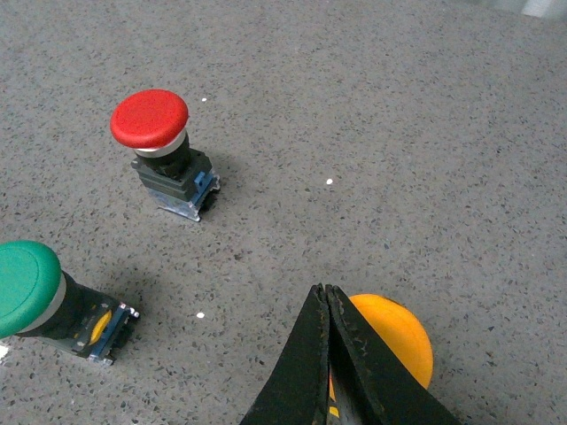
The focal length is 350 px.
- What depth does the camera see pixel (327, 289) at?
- 3.8 in.
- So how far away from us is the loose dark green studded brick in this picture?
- Loose dark green studded brick not found.
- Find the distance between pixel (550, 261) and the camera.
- 7.9 in.
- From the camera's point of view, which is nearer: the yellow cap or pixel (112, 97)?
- The yellow cap.
